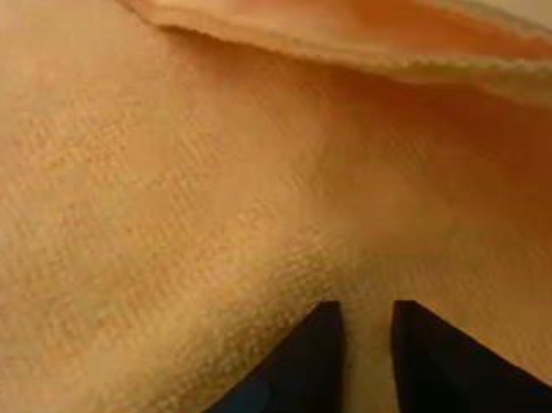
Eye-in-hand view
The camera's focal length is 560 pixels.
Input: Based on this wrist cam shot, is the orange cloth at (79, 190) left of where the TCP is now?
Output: Yes
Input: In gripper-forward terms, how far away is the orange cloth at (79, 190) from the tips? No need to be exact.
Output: 0.01 metres
